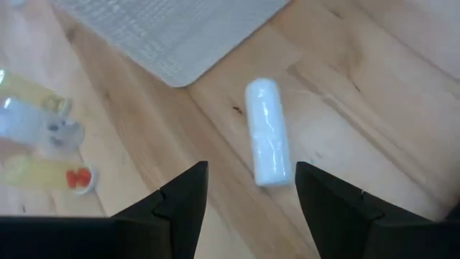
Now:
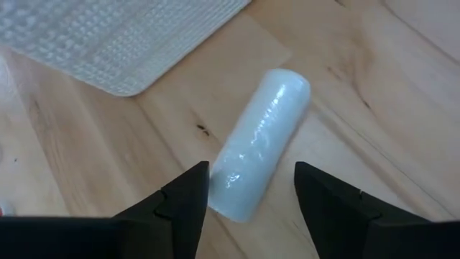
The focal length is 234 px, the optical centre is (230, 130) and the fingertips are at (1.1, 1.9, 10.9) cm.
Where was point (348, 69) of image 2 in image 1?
[344, 64]
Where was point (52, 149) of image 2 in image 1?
[121, 127]
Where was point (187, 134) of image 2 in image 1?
[226, 114]
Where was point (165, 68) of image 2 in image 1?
[210, 64]
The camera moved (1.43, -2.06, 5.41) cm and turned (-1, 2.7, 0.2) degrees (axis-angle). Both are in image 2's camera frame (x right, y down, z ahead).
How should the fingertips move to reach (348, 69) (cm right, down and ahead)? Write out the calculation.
Same point in image 1: (344, 64)
Lens distortion: small
Without the rotation = (344, 64) rotated by (1, -2.7, -0.2) degrees = (331, 61)
Shift in x = 331 - 348 = -17 px
Pixels from centre = 331 - 230 = 101 px
Depth = (focal length × move right - pixels from centre × move ahead) / shift = (234 × 1.43 - 101 × 5.41) / (-17) = (334.62 - 546.41) / (-17) = -211.79 / (-17) = 12.5 cm
Right of the camera ≈ 6.5 cm
Down from the camera ≈ -3.3 cm
Offset = (right, down, depth) - fingertips = (6.5, -3.3, 12.5) - (1.1, 1.9, 10.9) = (5.4, -5.2, 1.6) cm
Between the fingers? no
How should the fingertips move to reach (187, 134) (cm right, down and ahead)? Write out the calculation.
Same point in image 1: (226, 114)
Lens distortion: small
Without the rotation = (226, 114) rotated by (1, -2.7, -0.2) degrees = (215, 110)
Shift in x = 215 - 187 = 28 px
Pixels from centre = 215 - 230 = -15 px
Depth = (focal length × move right - pixels from centre × move ahead) / shift = (234 × 1.43 - (-15) × 5.41) / 28 = (334.62 - (-81.15)) / 28 = 415.77 / 28 = 14.8 cm
Right of the camera = (x - centre x) × depth / focal length = (187 - 230) × 14.8 / 234 = -2.7 cm
Down from the camera = (y - centre y) × depth / focal length = (134 - 130) × 14.8 / 234 = 0.3 cm
Offset = (right, down, depth) - fingertips = (-2.7, 0.3, 14.8) - (1.1, 1.9, 10.9) = (-3.8, -1.6, 3.9) cm
Between the fingers? no
